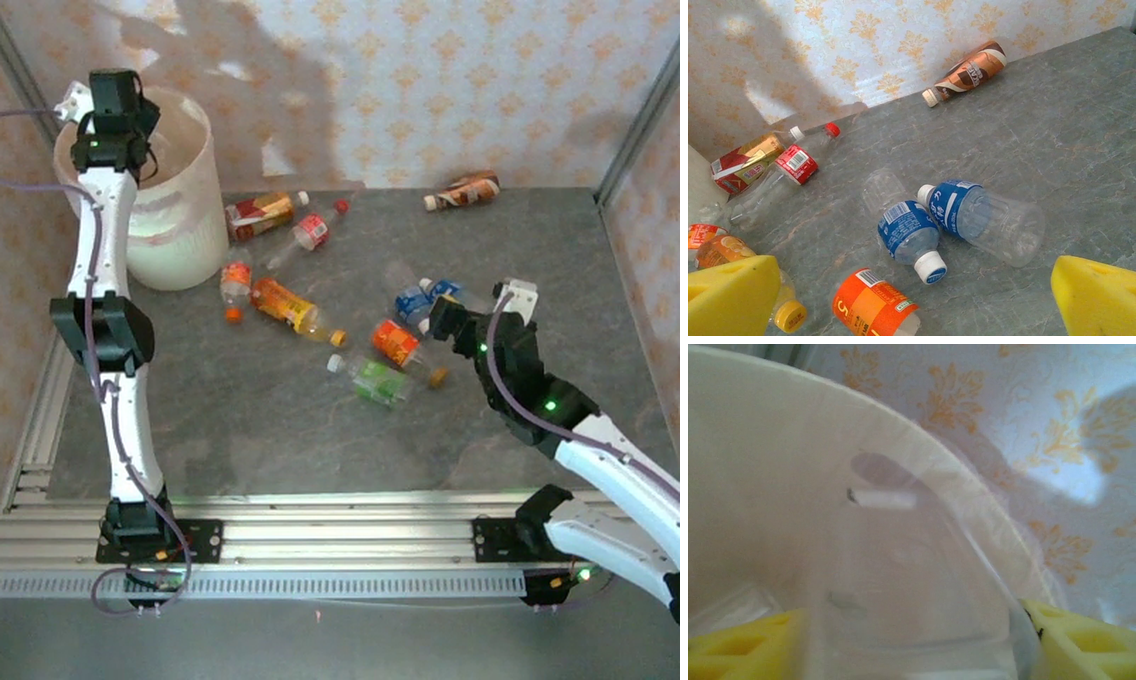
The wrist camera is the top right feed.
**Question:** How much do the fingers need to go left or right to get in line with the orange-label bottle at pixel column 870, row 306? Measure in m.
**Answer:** left: 0.043

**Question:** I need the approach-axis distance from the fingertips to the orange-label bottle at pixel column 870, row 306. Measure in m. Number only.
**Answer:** 0.108

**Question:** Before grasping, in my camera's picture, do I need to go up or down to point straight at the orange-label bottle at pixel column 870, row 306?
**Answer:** down

